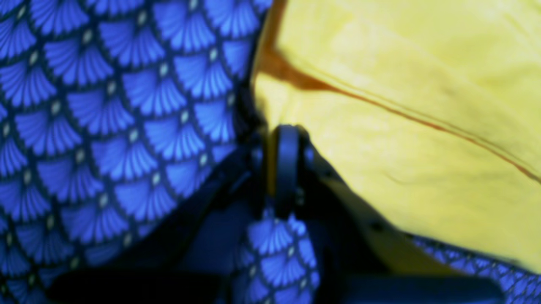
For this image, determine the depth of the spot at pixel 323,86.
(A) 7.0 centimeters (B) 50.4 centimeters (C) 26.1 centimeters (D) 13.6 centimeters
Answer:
D
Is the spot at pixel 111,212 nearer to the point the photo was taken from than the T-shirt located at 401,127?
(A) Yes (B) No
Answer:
A
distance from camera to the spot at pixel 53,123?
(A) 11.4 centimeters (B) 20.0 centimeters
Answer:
A
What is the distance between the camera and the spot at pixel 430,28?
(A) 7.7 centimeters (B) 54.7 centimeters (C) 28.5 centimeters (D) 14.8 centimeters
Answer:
D
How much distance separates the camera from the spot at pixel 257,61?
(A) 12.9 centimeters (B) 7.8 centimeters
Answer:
A
